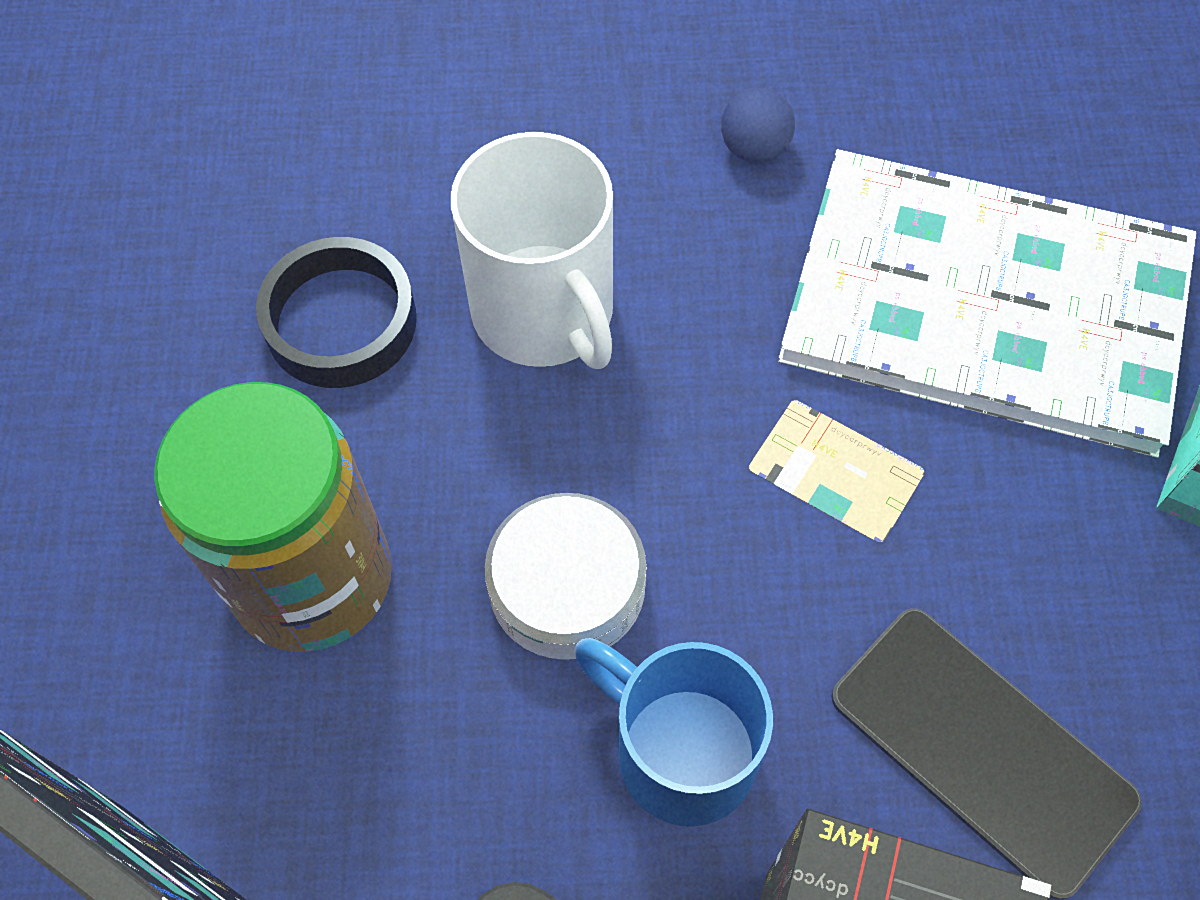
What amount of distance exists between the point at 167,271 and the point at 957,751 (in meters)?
0.541

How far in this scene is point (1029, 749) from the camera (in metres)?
0.680

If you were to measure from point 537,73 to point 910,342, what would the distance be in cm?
31.4

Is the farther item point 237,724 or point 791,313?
point 791,313

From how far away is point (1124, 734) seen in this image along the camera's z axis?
69.1 centimetres

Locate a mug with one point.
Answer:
(531, 220)

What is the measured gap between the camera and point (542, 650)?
0.699 metres

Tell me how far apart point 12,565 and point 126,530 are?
0.064 metres

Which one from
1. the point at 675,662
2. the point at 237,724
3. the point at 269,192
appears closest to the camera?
the point at 675,662

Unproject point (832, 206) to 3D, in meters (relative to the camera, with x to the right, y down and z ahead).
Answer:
(0.143, -0.150, 0.822)

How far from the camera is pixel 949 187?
82.7 centimetres

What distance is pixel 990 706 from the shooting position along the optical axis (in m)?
0.690

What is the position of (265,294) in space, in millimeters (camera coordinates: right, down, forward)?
(-197, -92, 789)

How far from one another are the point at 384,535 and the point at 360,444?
68 millimetres

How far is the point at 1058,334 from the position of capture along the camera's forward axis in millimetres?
779

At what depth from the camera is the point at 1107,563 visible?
28.86 inches

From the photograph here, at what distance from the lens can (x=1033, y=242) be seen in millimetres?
808

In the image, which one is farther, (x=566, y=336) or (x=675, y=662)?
(x=566, y=336)

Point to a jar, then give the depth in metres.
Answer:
(274, 515), 0.591 metres
